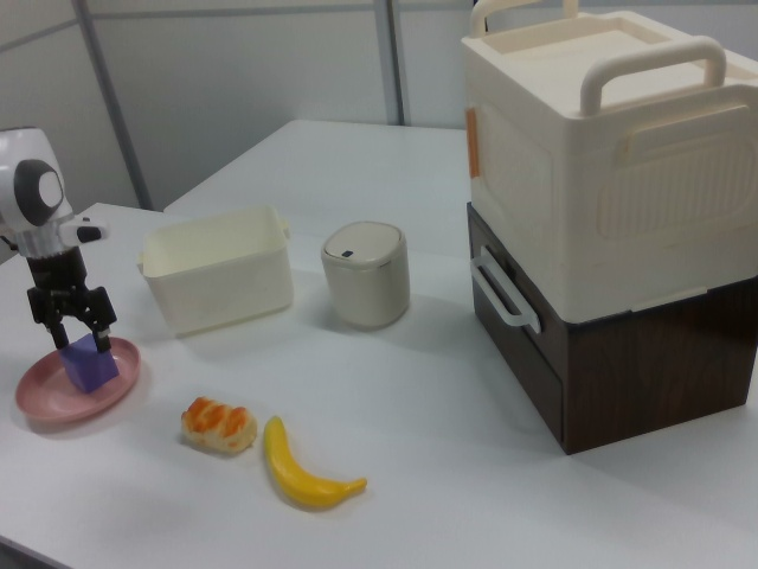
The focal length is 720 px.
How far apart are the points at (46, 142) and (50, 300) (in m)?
0.24
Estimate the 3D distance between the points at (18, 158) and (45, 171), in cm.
3.6
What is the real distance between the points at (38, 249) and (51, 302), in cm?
10.2
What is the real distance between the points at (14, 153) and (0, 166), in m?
0.04
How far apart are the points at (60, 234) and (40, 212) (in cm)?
9.5
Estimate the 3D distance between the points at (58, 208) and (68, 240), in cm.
4.8
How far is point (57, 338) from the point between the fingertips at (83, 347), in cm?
4.7
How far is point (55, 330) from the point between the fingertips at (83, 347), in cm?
5.4
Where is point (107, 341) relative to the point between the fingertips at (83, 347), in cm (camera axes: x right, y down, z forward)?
4.8, -1.2, -2.7
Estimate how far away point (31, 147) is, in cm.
99.3
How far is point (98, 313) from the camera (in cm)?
107.9
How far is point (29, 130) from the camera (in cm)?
100.1
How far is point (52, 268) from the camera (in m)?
1.06
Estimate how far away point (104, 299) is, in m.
1.09
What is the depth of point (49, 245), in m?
1.04
